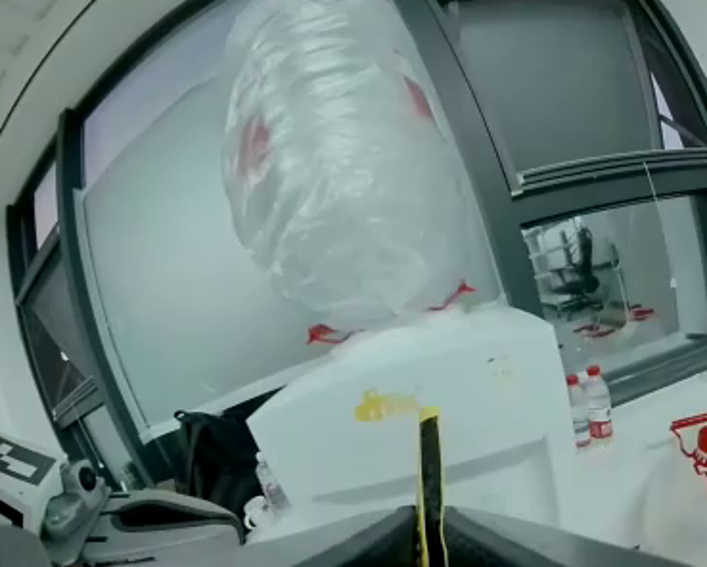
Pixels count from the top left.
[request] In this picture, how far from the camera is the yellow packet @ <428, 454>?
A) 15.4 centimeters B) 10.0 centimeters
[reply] B
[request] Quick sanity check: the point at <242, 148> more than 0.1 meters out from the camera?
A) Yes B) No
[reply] A
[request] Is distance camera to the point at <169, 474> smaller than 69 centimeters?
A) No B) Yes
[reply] A
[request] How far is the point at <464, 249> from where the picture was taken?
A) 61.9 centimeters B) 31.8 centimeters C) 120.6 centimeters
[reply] B
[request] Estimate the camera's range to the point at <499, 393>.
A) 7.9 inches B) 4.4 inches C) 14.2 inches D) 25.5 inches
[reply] A
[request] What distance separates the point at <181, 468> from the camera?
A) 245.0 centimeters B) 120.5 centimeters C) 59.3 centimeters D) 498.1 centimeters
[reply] B
